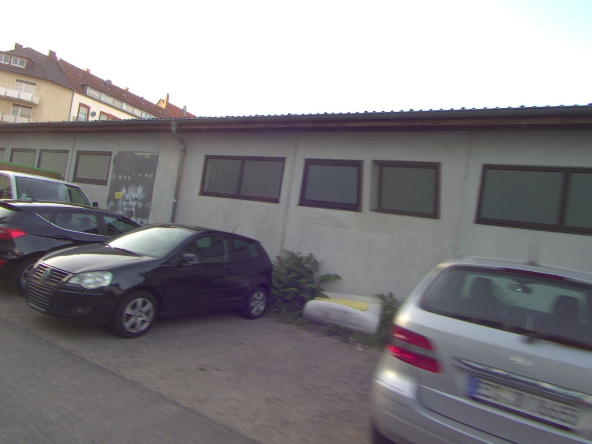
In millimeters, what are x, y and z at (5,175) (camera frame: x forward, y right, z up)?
(8539, -6649, 1012)

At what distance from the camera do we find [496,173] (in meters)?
6.29

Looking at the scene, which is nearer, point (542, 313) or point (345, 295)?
point (542, 313)

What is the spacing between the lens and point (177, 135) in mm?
9734

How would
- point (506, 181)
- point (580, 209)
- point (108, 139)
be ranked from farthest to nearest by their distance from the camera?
point (108, 139)
point (506, 181)
point (580, 209)

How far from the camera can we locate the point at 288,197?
27.1 feet

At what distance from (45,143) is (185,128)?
7.40 m

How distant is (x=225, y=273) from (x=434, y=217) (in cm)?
388

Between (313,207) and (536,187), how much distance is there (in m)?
4.09

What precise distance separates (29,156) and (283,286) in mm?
12291

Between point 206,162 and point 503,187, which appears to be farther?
point 206,162

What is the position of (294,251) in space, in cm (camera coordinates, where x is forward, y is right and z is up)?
(803, -2, -63)

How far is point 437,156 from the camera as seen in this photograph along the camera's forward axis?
22.2 feet

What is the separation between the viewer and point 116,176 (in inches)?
443

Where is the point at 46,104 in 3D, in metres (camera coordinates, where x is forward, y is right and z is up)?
(45.37, -30.29, 13.69)

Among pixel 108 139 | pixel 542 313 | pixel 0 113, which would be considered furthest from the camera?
pixel 0 113

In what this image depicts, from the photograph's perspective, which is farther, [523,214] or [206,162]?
[206,162]

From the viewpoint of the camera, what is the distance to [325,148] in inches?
312

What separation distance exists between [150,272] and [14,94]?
51.7m

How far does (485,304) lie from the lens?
2287 mm

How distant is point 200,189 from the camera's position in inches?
379

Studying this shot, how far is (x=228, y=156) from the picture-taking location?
924 cm

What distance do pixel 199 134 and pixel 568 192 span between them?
8.18m
